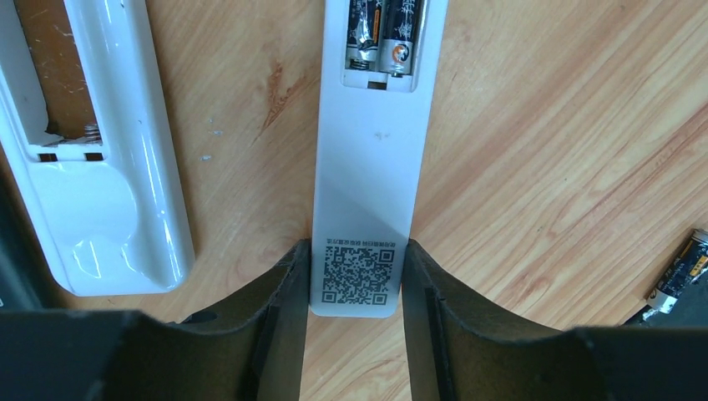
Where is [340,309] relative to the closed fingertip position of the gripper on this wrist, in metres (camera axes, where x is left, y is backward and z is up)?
(0.006, 0.010, -0.023)

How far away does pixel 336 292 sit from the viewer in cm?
13.6

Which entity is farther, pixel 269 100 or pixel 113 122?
pixel 269 100

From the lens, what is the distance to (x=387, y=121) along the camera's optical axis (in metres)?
0.115

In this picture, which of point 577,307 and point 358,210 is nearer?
point 358,210

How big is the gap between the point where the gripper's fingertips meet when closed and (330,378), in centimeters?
7.9

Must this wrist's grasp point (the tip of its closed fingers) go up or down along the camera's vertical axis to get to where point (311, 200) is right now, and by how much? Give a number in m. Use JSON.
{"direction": "up", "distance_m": 0.019}

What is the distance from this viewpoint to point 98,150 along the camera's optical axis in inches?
4.33

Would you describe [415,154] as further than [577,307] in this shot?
No

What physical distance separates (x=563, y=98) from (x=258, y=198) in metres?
0.125

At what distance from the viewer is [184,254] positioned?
0.135 meters

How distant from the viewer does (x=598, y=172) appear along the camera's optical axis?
15.2 centimetres

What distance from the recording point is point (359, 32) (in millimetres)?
106

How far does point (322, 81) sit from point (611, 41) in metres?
0.109

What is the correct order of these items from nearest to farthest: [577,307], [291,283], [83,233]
[291,283] < [83,233] < [577,307]

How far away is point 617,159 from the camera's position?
0.150 metres

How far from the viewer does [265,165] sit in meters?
0.138

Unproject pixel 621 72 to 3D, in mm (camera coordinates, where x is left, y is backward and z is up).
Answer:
(-100, -137, 51)

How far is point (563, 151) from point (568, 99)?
0.068 feet

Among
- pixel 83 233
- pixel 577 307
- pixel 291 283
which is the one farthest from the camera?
pixel 577 307

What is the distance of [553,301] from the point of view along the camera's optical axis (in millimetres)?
176

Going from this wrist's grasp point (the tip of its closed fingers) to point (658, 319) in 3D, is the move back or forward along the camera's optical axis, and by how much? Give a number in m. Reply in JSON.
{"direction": "forward", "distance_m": 0.034}

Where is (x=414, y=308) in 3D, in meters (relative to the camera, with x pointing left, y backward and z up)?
(-0.016, -0.108, -0.031)

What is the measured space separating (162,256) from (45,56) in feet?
0.237

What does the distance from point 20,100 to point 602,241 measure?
0.741 feet

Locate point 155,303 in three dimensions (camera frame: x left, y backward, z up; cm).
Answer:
(9.0, -15.7, -4.4)

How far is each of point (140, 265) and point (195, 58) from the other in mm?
75
